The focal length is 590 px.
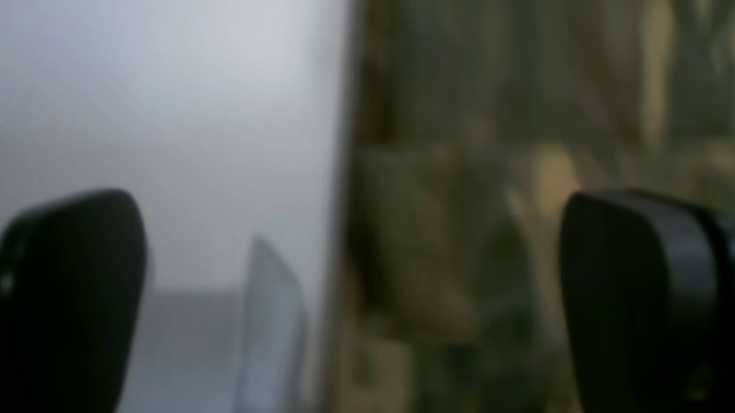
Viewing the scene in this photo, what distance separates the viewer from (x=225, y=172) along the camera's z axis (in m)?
0.155

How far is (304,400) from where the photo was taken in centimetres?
15.4

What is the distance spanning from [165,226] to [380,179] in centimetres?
6.0

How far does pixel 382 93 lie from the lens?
0.484 feet

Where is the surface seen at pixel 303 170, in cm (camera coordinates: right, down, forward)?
(-1.6, -0.9, 15.2)

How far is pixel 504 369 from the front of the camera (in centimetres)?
14.1

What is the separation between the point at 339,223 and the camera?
0.492 feet

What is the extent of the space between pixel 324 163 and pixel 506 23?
0.054m

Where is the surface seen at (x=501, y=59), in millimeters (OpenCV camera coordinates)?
(32, -35, 146)

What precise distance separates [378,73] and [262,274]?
0.192ft

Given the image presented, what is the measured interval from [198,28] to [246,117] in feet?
0.082

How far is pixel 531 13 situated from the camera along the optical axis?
145 mm

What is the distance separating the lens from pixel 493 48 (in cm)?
14.6

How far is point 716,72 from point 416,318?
0.092 m

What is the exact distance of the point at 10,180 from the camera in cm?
16.5

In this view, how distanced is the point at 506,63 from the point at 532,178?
28 mm

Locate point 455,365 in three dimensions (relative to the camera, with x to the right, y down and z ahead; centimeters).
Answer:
(2.2, 3.9, 14.3)

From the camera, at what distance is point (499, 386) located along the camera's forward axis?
142 millimetres
